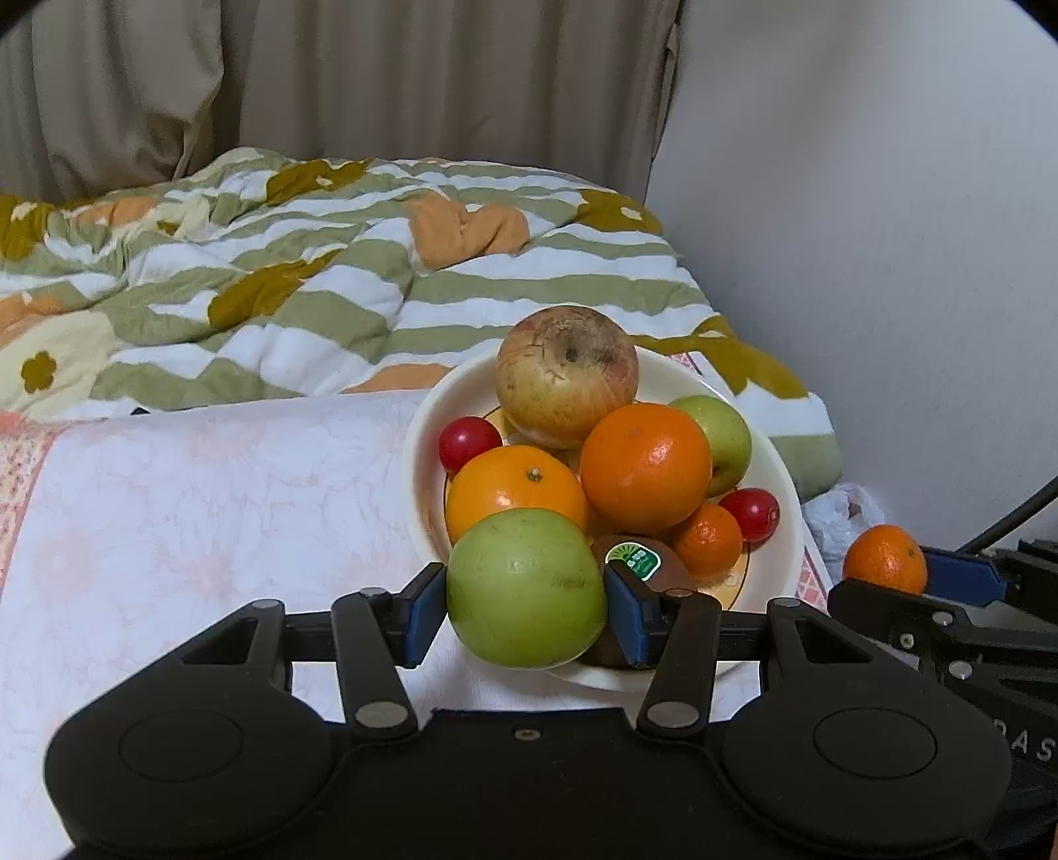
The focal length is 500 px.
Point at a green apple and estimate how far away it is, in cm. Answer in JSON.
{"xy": [526, 599], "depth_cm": 12.7}
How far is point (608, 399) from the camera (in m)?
0.22
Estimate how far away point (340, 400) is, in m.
0.29
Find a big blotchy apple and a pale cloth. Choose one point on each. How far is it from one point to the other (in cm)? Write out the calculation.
Big blotchy apple: at (567, 378), depth ≈ 22.0 cm
Pale cloth: at (199, 516), depth ≈ 20.9 cm
Gap in the image plane ≈ 19.6 cm
Depth gap = 22.0 - 20.9 = 1.1 cm
Straight-line distance = sqrt(gap in the image plane^2 + depth gap^2) = sqrt(19.6^2 + 1.1^2) = 19.6 cm
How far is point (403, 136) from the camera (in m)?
1.05
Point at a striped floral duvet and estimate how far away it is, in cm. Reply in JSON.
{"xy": [331, 265], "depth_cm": 60.1}
